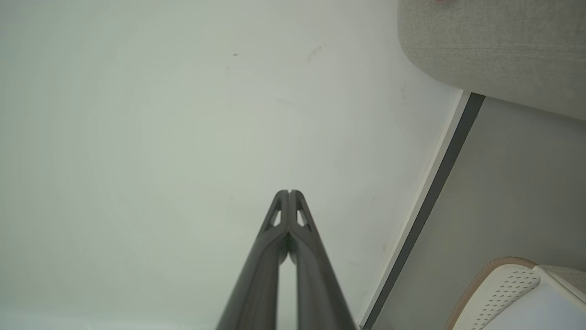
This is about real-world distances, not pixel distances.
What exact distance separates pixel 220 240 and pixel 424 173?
0.645 meters

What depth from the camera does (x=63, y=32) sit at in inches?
16.37

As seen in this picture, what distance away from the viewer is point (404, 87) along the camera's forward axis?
508 mm

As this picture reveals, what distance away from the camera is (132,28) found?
425 millimetres

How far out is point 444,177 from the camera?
62.2cm

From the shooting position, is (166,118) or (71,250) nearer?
(166,118)

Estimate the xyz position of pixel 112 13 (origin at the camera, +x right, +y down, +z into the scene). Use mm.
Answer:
(-347, -333, 410)

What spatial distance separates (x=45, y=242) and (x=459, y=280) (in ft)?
4.030

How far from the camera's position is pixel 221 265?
0.758 metres

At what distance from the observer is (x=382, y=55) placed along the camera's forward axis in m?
0.472

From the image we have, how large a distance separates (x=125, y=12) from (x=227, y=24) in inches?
7.84

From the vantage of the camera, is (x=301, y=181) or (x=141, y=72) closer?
(x=141, y=72)

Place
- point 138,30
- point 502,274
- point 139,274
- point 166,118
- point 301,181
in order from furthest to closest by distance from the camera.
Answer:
1. point 139,274
2. point 301,181
3. point 166,118
4. point 138,30
5. point 502,274

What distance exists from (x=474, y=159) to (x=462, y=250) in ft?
0.789

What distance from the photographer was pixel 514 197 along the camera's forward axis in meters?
0.441

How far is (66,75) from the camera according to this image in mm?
454

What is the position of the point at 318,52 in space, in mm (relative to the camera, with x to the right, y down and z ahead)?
(59, -278, 464)

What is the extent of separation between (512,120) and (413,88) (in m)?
0.221

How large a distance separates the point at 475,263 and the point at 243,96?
68.6cm

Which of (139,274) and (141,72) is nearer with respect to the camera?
(141,72)

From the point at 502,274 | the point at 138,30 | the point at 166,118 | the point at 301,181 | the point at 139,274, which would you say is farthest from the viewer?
the point at 139,274

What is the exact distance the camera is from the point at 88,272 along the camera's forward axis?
0.736 metres

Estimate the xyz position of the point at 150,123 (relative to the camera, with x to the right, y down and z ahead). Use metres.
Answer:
(-0.332, -0.140, 0.519)
